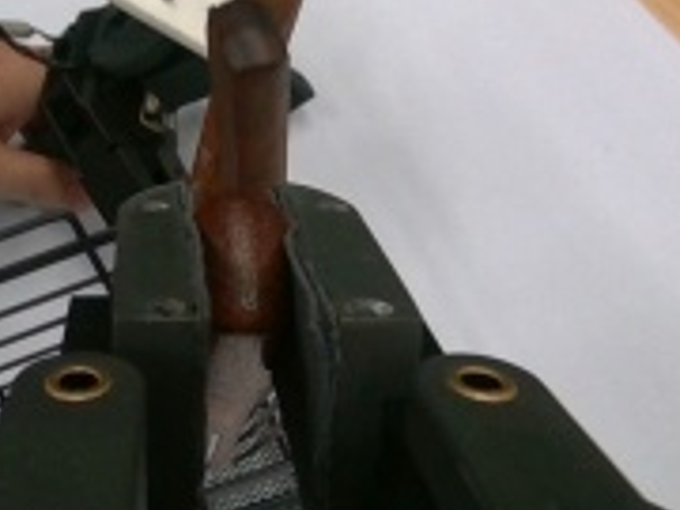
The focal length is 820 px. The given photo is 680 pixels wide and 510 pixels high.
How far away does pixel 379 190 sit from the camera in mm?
380

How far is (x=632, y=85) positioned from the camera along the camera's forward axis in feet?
1.34

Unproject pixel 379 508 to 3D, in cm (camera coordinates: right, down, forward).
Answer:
(0.3, 2.5, 8.5)

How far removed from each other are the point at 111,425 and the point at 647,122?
0.37 metres

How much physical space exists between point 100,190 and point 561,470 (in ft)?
0.86

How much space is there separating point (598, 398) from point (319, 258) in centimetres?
27.0

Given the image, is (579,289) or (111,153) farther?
(579,289)

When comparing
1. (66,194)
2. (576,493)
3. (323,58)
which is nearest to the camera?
(576,493)

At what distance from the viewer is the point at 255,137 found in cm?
13.7

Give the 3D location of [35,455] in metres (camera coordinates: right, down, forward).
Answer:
(-0.023, 0.015, 0.060)

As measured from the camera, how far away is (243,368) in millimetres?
99

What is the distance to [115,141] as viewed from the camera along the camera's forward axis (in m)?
0.29

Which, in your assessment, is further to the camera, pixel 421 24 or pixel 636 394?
pixel 421 24

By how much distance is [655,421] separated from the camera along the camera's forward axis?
0.33m

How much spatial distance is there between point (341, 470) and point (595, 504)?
0.03 meters

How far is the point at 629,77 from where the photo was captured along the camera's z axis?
16.13 inches

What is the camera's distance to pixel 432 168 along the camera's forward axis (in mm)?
386

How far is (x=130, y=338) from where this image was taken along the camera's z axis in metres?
0.08

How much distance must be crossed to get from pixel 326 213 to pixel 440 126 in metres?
0.30

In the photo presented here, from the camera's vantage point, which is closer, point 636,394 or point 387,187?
point 636,394

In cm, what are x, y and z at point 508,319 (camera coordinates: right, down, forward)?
(6.4, 2.5, 35.1)

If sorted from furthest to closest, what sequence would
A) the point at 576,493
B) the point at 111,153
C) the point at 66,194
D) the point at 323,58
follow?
the point at 323,58 → the point at 66,194 → the point at 111,153 → the point at 576,493

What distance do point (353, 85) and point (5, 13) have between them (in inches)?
8.04
